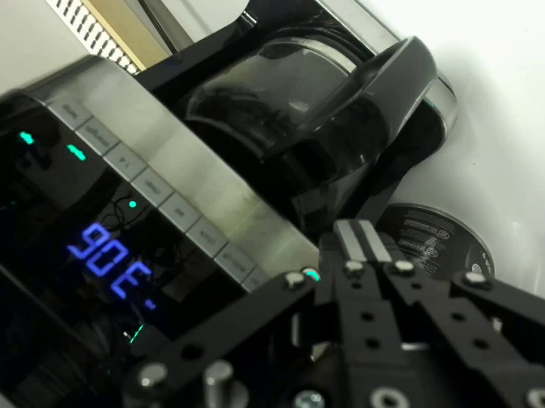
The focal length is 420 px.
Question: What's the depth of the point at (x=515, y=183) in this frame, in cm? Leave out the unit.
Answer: 36.8

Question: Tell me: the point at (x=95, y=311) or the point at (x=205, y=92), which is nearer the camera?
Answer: point at (x=95, y=311)

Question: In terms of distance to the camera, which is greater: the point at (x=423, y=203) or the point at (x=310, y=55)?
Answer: point at (x=423, y=203)

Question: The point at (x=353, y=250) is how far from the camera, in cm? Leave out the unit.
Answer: 14.4

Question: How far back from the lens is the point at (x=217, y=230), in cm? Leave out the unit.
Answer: 18.4

